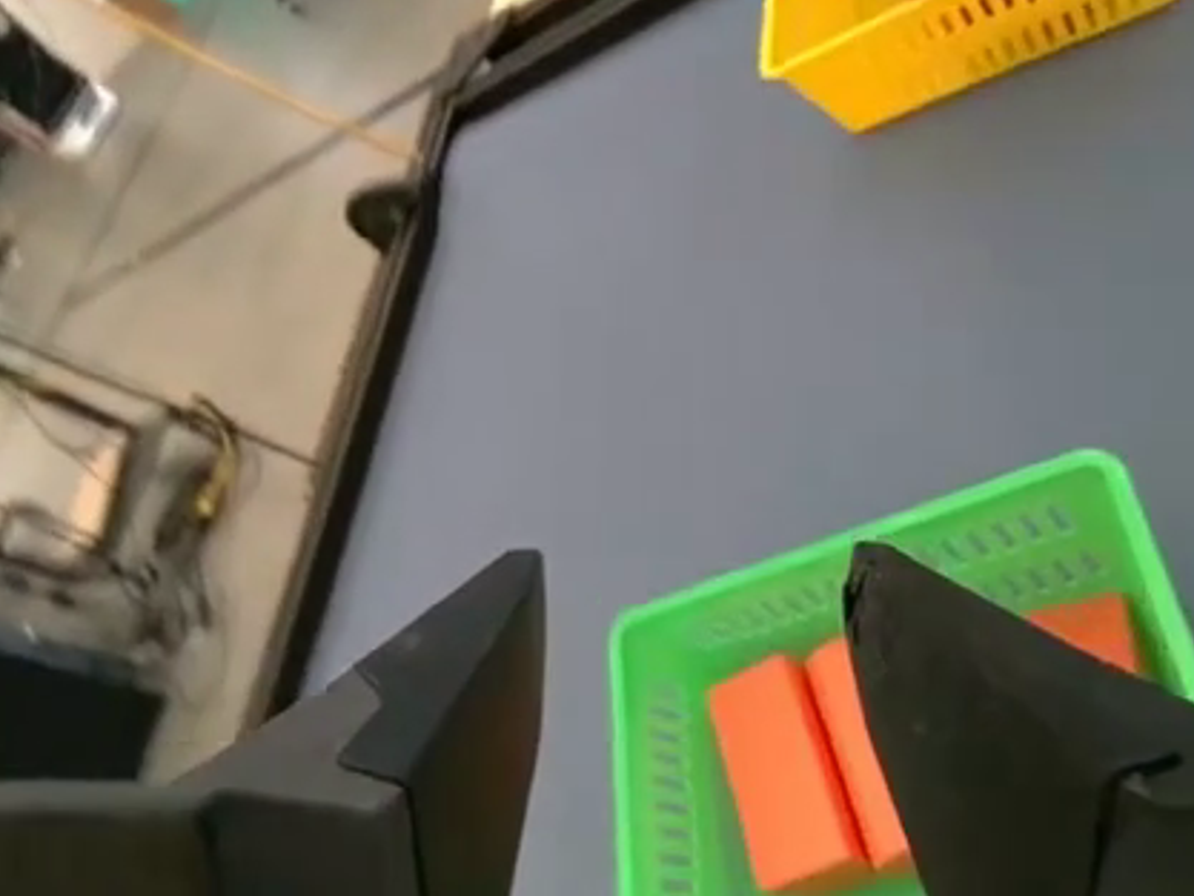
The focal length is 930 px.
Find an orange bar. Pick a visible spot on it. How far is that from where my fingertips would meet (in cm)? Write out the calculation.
Where the fingertips would meet: at (694, 603), depth ≈ 11.0 cm
Orange bar: at (808, 863), depth ≈ 24.0 cm
Forward = object depth - fingertip depth = 24.0 - 11.0 = 13.0 cm
Right of the fingertips ≈ 4.2 cm
Down from the fingertips ≈ 9.1 cm
Total distance = √(forward² + right² + down²) = √(13.0² + 4.2² + 9.1²) = 16.4 cm
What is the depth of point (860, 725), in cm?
25.1
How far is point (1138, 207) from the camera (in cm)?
30.2
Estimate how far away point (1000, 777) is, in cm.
7.1
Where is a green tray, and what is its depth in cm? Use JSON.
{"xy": [1037, 536], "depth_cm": 23.9}
